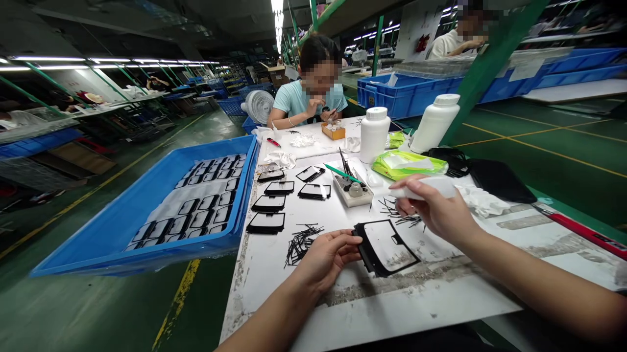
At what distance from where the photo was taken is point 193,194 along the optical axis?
65.2cm

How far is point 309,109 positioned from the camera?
0.710 meters

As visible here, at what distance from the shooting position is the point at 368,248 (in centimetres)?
21.4

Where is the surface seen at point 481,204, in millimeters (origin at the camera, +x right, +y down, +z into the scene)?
(304, 71, 292)

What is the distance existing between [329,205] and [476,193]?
30.3cm

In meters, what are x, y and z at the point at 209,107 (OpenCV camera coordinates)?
(-3.096, -2.557, 4.365)

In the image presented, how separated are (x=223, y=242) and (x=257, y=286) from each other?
0.195 m

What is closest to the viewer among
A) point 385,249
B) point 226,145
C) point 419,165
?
point 385,249

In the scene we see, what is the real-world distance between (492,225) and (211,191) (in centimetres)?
85.0

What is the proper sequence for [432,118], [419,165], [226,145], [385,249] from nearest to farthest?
[385,249], [419,165], [432,118], [226,145]

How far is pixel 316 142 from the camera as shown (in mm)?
635

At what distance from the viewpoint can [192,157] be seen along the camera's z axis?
0.864 meters

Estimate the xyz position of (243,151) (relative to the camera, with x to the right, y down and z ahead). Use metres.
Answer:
(-0.438, -0.188, 0.892)

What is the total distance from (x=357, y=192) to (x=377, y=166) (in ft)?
0.452

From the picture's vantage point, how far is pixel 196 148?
2.735 ft

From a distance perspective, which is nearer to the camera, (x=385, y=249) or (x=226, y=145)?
(x=385, y=249)

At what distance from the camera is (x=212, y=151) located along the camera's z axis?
0.873 m

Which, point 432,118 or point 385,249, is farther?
point 432,118

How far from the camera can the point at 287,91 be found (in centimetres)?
80.8

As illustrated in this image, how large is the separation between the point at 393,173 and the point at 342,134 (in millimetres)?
330

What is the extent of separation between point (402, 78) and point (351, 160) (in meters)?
0.834

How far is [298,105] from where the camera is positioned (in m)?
0.859

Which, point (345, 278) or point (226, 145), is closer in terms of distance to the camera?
point (345, 278)
